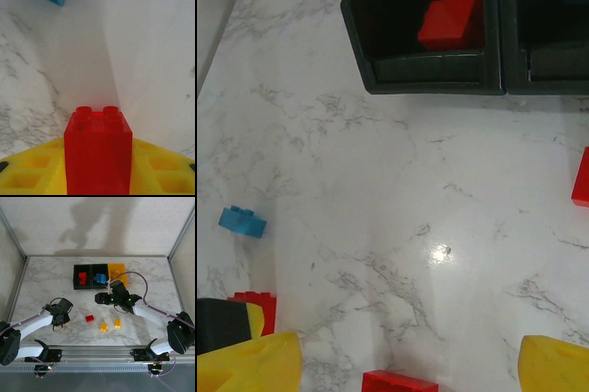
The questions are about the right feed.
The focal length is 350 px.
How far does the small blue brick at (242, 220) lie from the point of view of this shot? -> Depth: 0.347 m.
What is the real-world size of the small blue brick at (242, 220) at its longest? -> 0.044 m end to end.
